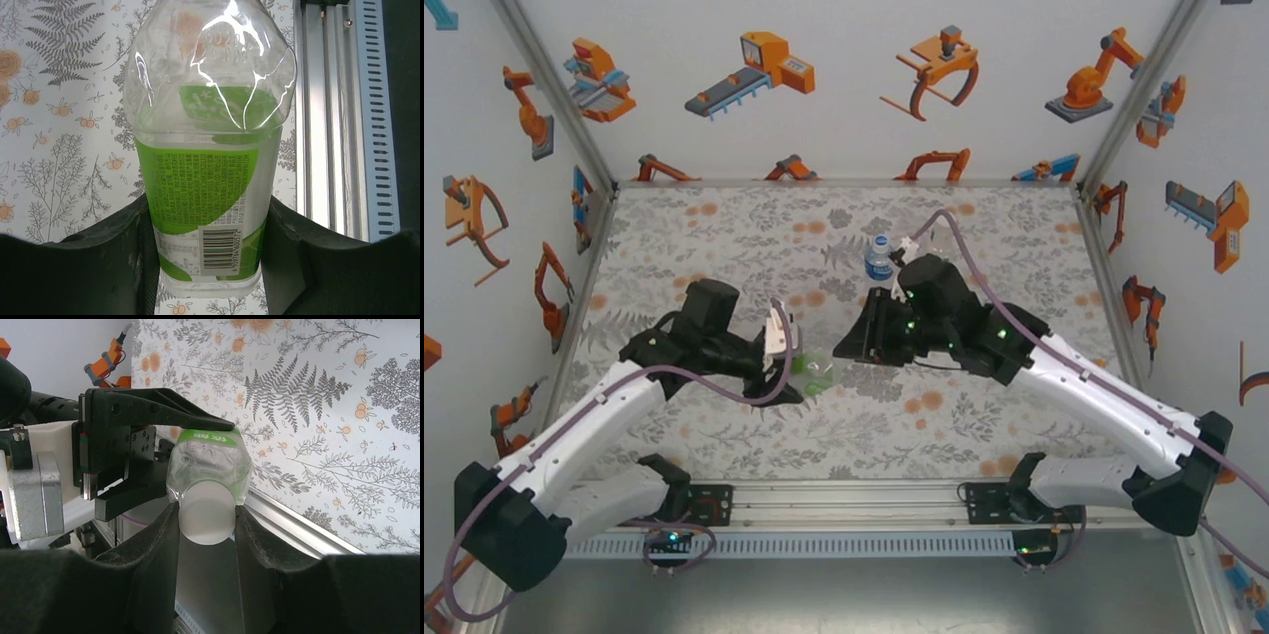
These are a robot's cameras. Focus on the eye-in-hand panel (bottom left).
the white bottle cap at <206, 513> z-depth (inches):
5.8
